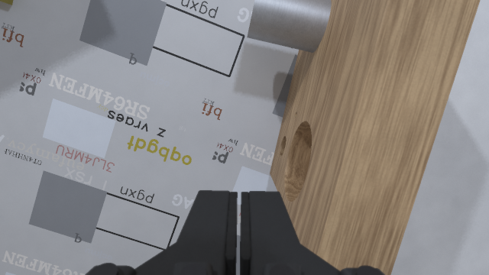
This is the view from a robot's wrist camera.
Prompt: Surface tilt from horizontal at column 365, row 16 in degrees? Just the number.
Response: 90

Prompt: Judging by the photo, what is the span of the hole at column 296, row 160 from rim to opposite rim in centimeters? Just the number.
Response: 5.1

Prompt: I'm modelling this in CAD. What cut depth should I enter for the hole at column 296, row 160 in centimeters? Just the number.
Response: 1.5

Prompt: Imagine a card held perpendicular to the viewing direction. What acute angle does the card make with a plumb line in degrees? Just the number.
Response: 81

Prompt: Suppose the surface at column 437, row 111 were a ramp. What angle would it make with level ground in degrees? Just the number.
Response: 0

